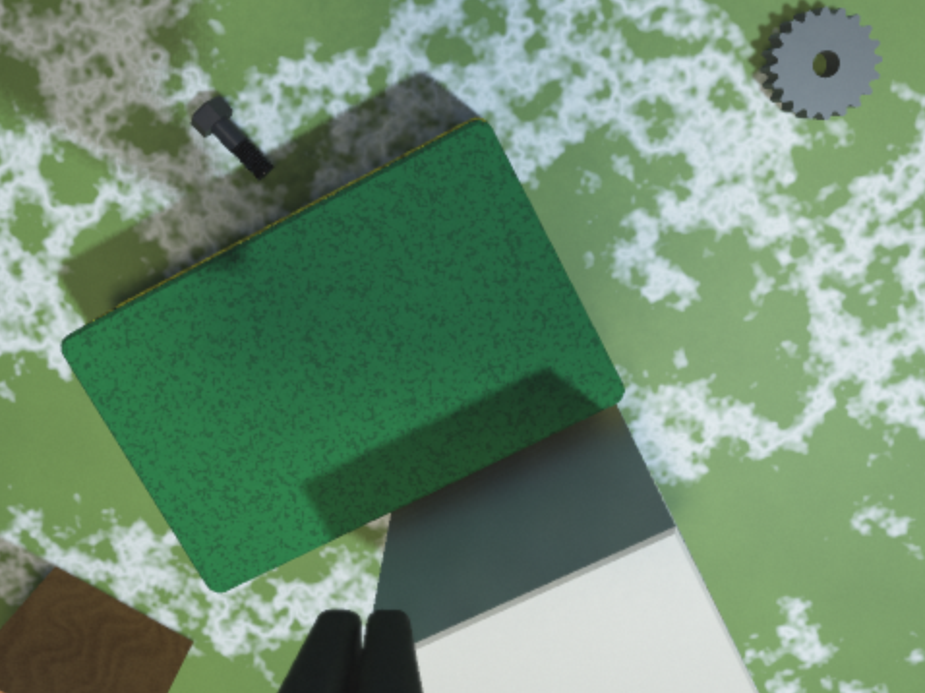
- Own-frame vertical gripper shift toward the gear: Up
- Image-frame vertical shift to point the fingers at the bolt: Up
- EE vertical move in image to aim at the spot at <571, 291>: Up
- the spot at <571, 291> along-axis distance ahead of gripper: 9.6 cm
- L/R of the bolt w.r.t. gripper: Left
